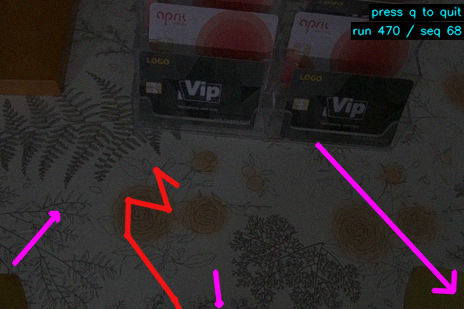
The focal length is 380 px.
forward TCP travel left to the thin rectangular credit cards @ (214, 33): 198 mm
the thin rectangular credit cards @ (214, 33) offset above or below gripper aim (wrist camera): up 29 mm
